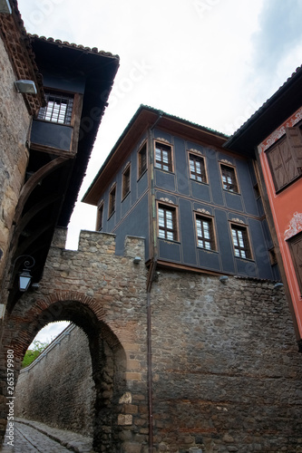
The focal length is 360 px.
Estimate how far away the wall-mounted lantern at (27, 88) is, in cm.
535.9
